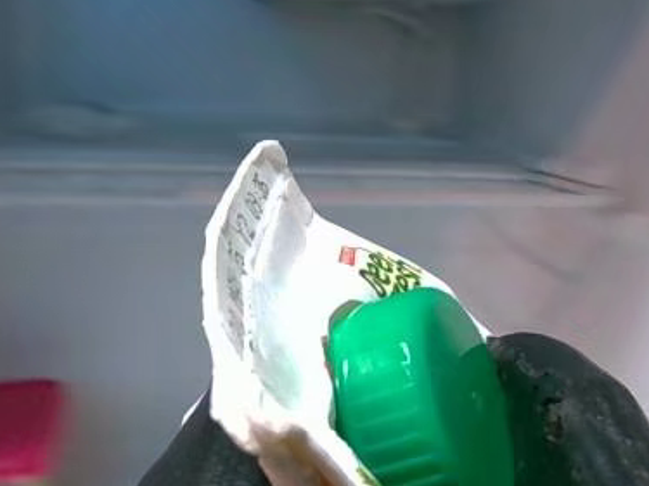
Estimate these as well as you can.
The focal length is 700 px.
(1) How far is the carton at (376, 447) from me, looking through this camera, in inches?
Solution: 2.7in.
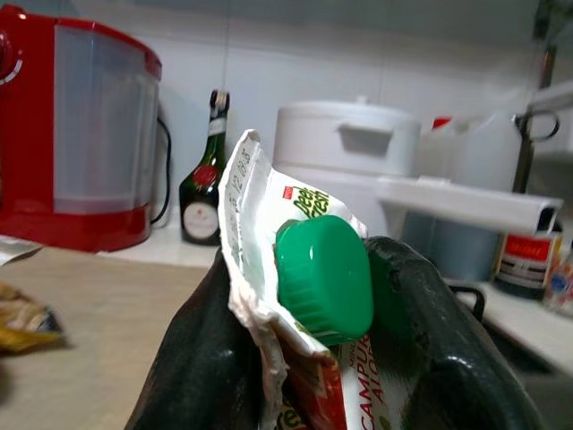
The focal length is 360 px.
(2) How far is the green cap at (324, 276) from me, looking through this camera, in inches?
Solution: 2.7in.
